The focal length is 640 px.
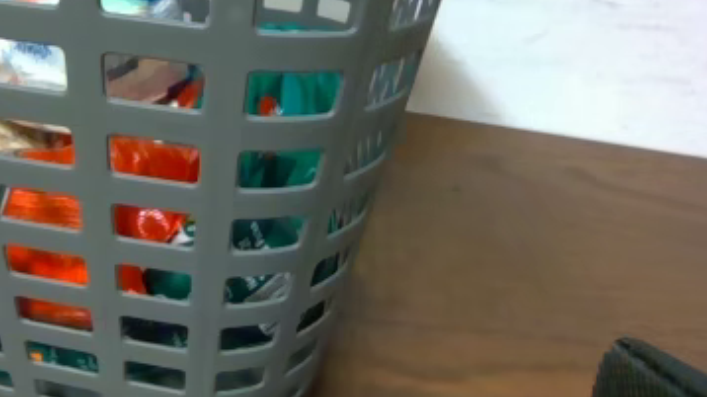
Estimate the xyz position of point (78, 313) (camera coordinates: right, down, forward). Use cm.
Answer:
(-9.4, 3.9, 20.8)

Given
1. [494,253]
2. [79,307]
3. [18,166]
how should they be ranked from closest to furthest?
[18,166], [79,307], [494,253]

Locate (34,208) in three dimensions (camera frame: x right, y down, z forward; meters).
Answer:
(-0.100, 0.003, 0.189)

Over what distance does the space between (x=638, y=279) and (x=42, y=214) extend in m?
0.39

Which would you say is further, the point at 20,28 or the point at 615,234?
the point at 615,234

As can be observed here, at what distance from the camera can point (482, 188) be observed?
52.8 centimetres

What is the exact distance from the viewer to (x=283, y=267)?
0.20 metres

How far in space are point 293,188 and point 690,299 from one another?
358mm

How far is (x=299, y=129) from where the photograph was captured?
0.16 meters

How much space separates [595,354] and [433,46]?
31.8cm

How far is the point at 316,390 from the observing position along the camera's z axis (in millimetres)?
326

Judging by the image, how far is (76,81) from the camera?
0.493 ft

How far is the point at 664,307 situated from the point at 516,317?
101 mm

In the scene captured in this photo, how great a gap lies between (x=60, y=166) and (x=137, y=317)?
0.193ft

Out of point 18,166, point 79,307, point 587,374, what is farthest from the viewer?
point 587,374

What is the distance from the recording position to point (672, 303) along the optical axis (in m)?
0.44

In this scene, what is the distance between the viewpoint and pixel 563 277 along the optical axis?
0.45m

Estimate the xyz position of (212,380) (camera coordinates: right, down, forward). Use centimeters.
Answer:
(-4.9, 6.3, 22.1)

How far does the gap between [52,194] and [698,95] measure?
589 millimetres

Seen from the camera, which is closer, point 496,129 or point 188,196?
point 188,196

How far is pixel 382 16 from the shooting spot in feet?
0.50

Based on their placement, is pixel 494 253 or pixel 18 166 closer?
pixel 18 166

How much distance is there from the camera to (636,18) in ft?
1.90
